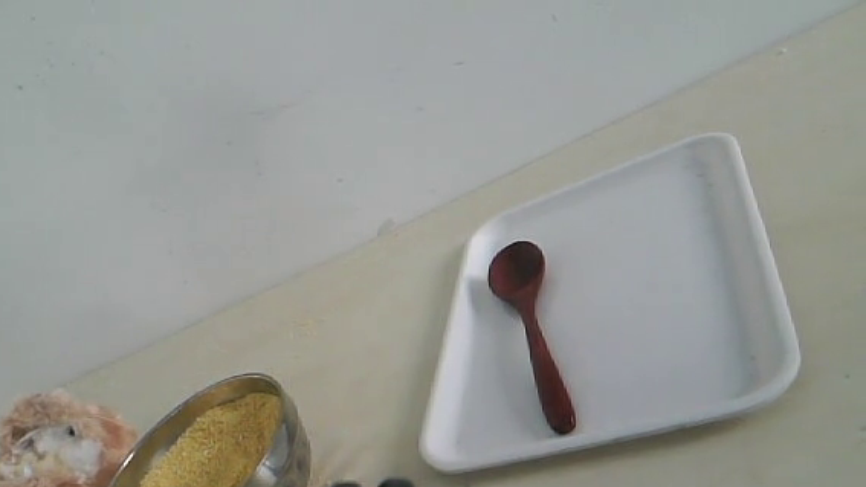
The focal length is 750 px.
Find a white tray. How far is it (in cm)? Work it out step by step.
Location: (663, 313)
Endpoints: (442, 354), (772, 259)
Size in pixels = sqrt((772 - 442)^2 + (354 - 259)^2) = 343 px
Physical size: about 19.4 cm
Distance = focal length * physical size / size in pixels = 750 * 19.4 / 343 = 42.4 cm
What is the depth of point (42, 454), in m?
0.52
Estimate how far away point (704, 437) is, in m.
0.34
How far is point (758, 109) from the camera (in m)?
0.53
